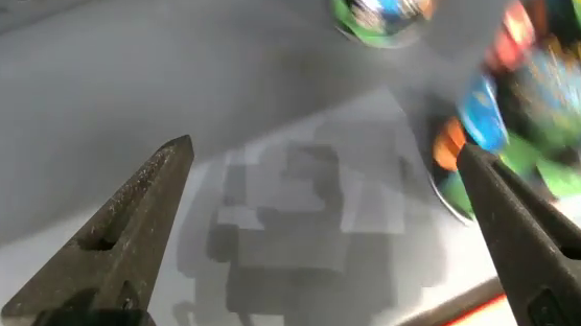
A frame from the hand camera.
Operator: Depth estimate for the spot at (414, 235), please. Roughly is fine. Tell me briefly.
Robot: 18 cm.
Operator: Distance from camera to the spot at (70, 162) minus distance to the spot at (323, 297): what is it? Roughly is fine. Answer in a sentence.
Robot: The spot at (70, 162) sits 4 cm further back.
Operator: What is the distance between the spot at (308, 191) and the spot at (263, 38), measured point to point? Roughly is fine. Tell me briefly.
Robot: Roughly 12 cm.
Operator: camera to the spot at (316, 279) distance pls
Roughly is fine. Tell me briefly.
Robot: 17 cm.
